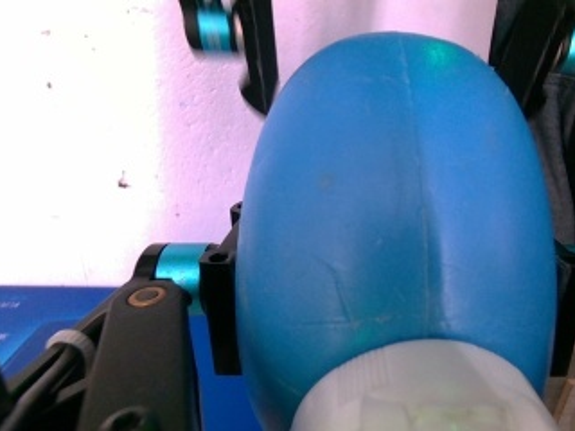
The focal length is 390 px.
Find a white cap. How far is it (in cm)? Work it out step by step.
Location: (433, 385)
Opposite edges: (315, 385), (529, 385)
Size in the image = 529 − 315 = 214 px
Actual size ≈ 3.0 cm
Depth = focal length × actual size / size in the image = 390 × 3.0 / 214 = 5.5 cm
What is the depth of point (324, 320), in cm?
6.2
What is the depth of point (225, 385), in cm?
23.1
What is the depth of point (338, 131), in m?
0.068
